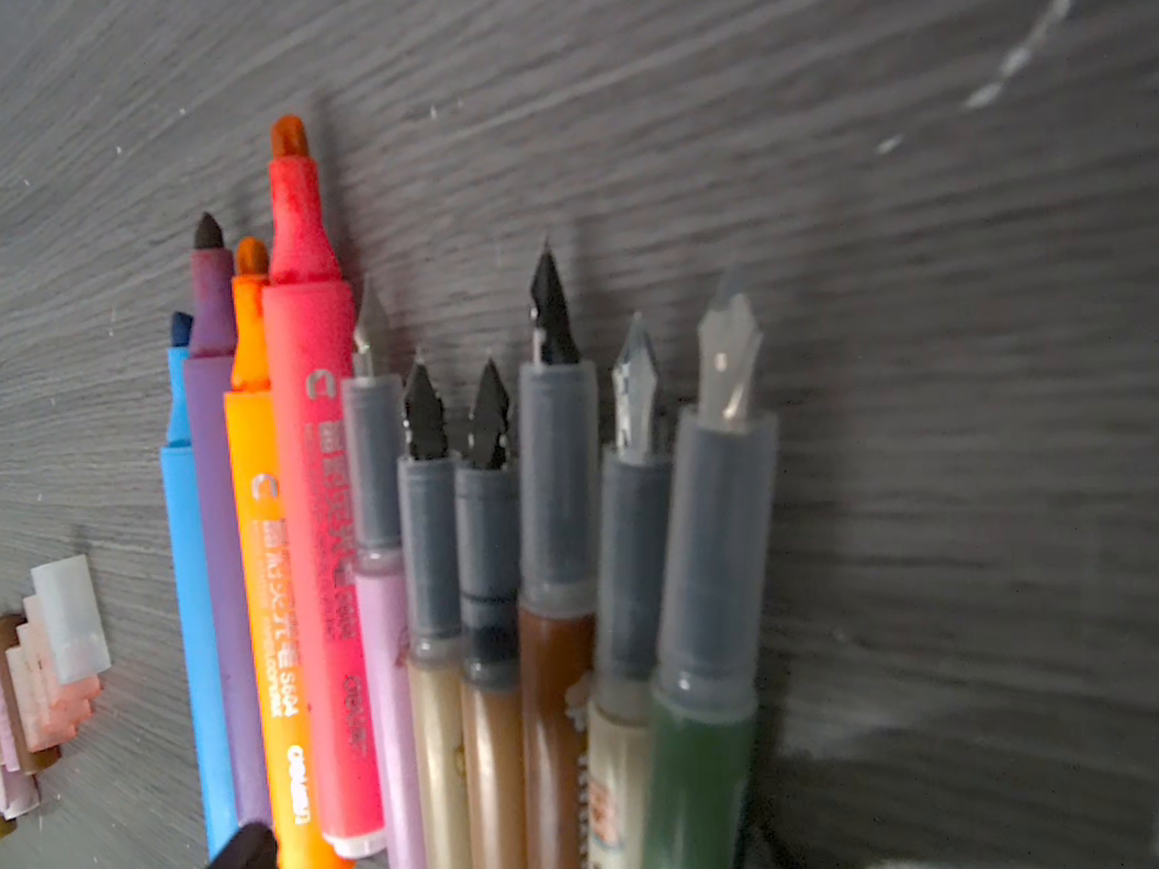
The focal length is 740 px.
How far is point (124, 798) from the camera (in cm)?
24.7
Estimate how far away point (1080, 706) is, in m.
0.069
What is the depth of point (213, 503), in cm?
14.9
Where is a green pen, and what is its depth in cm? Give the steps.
Position in the image: (704, 707)
Edges: (657, 677), (755, 686)
Size in pixels = sqrt((755 - 657)^2 + (686 - 677)^2) = 98 px
Actual size: about 1.1 cm
Distance from the camera = focal length * actual size / size in pixels = 740 * 1.1 / 98 = 8.3 cm
